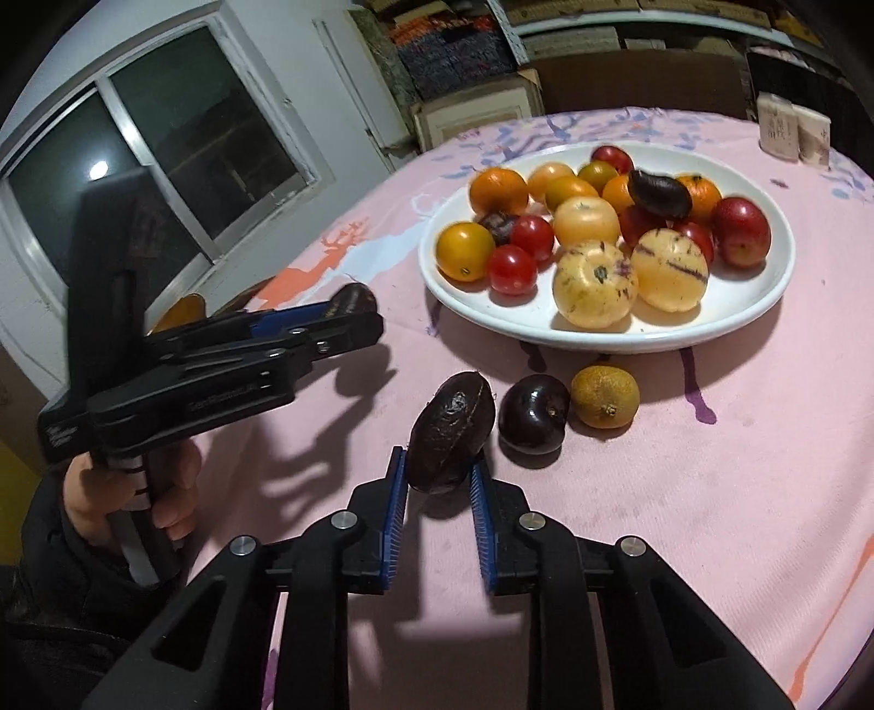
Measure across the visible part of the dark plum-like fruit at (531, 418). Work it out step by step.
Real span: about 3.2 cm
Edges: (526, 454), (539, 374)
Apparent span = sqrt((539 - 526)^2 + (454 - 374)^2) = 81 px
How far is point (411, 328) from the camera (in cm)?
21.9
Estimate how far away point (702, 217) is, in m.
0.14
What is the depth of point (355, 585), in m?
0.06
